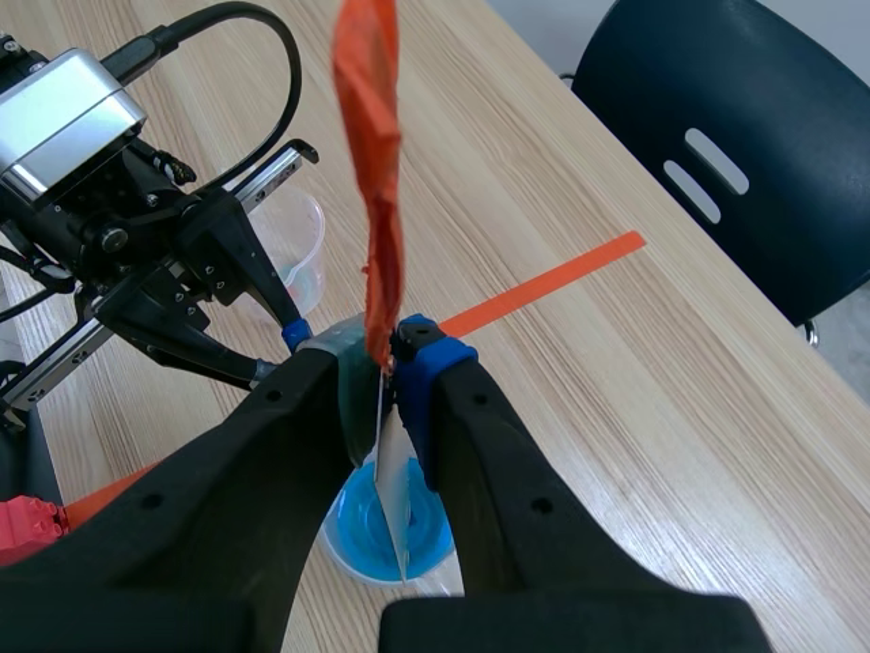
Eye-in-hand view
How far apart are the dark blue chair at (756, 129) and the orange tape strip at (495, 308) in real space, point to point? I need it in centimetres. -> 39.2
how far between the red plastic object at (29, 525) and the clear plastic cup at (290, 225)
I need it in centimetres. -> 30.0
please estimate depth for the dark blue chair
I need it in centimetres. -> 59.7
